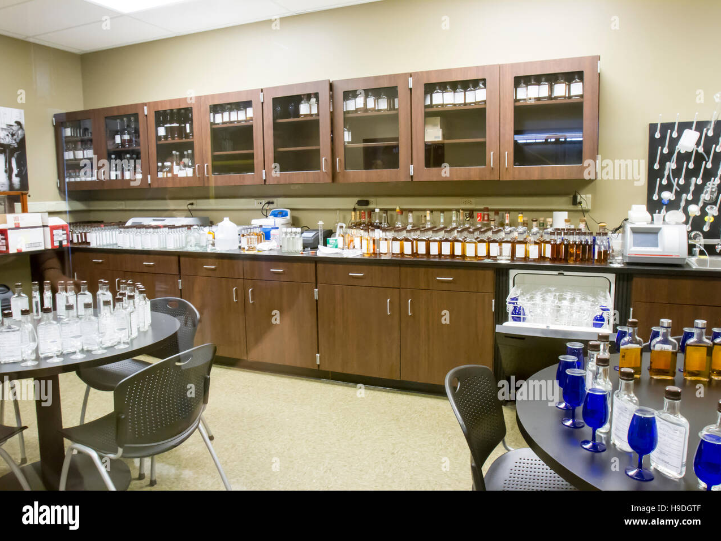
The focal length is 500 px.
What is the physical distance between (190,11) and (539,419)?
161 inches

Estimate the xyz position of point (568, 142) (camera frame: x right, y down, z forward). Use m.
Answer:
(1.33, -0.81, 3.16)

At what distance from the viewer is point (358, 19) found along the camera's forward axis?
3.91m

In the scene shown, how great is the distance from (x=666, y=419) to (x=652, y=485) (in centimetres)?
16

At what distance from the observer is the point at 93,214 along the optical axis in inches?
206

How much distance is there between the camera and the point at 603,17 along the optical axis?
3.28 metres

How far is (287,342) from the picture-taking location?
11.9 ft

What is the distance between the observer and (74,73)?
5064mm

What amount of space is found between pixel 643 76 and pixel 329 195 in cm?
238

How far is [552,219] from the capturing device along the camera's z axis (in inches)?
137

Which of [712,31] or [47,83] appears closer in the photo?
[712,31]

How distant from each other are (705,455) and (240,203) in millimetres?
4056

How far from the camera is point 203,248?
412 centimetres

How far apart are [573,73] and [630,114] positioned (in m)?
0.53

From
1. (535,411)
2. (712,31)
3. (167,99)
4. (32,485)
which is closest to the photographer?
(535,411)

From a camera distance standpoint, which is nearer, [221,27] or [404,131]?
[404,131]

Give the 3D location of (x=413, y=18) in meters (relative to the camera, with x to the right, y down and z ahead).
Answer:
(0.40, -1.90, 3.75)

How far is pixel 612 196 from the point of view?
3376 mm

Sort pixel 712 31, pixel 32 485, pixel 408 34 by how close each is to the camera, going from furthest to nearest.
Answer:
pixel 408 34 > pixel 712 31 > pixel 32 485

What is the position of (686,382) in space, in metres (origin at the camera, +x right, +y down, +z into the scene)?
(1.05, 0.36, 1.59)

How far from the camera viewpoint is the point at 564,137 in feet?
10.4

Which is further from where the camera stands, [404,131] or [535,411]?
[404,131]
